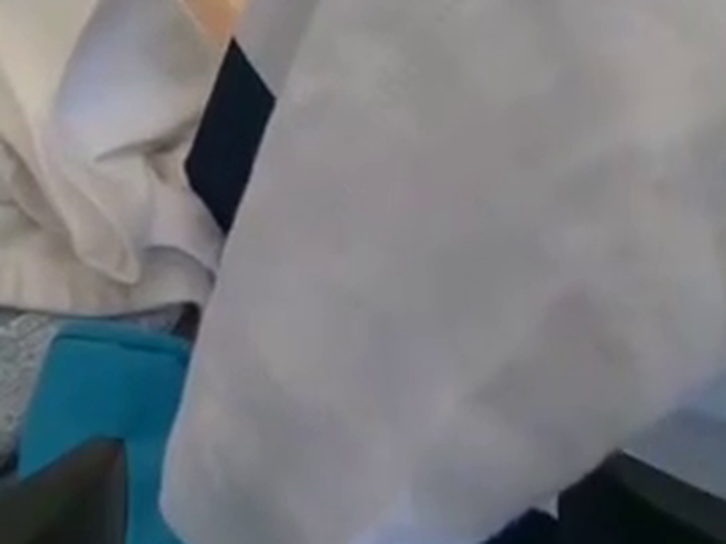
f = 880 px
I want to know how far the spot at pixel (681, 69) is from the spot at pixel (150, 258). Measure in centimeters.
20.8
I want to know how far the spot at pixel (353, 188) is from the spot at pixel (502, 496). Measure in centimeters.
4.2
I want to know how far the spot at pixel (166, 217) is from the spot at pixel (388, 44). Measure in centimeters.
17.6
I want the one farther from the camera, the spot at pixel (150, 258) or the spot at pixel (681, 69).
spot at pixel (150, 258)
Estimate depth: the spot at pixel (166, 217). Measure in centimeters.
27.7
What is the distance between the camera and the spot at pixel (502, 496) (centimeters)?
10.4
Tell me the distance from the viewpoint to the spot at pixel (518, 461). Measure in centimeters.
10.2
